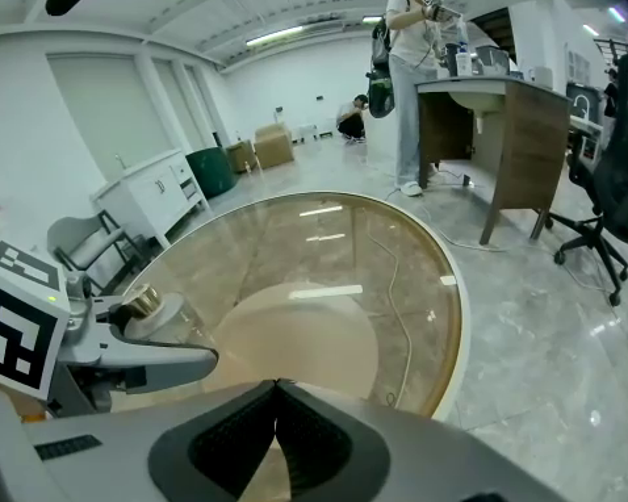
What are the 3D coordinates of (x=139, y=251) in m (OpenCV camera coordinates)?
(-1.517, -0.040, 1.350)

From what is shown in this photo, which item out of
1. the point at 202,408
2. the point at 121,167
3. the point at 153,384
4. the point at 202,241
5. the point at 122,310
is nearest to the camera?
the point at 202,408

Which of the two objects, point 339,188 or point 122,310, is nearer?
point 122,310

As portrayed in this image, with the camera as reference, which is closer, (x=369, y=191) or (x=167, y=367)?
(x=167, y=367)

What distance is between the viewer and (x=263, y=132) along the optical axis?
131.04 inches

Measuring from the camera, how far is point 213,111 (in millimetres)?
3531

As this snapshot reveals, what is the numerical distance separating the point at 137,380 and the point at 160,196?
1.993 meters

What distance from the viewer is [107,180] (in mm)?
1365

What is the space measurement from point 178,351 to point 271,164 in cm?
361.8

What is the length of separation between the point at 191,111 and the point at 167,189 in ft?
8.586

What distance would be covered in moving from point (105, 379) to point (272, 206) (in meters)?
0.493

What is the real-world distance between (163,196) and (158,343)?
1.993 meters

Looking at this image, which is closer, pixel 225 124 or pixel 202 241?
pixel 202 241

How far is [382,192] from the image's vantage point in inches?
61.23

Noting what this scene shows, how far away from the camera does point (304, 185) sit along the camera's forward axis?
6.757ft

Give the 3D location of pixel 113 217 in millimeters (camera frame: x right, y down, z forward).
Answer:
(-1776, -376, 1258)

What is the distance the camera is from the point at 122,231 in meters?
1.062

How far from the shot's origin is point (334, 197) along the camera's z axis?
17.50 inches

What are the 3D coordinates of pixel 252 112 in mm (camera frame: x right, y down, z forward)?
(-1427, -3628, 4516)

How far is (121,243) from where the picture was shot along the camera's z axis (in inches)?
50.60

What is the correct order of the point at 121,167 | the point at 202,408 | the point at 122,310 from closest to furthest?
the point at 202,408
the point at 122,310
the point at 121,167

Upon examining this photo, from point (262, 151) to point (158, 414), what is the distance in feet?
11.985

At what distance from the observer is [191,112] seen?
116.78 inches
